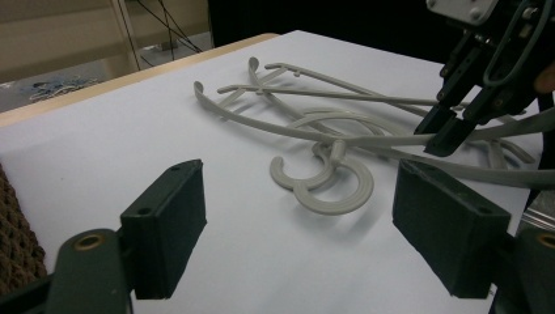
The spot at pixel (x=211, y=237) is at a depth of 22 centimeters.
With the spot at pixel (x=296, y=237) set to zero depth, the spot at pixel (x=34, y=177) sits at 5 centimeters.
Along the camera's viewing axis, the spot at pixel (x=117, y=139) is 33 centimeters out.
Of the spot at pixel (x=439, y=245) and the spot at pixel (x=364, y=75), the one nearer the lens is the spot at pixel (x=439, y=245).
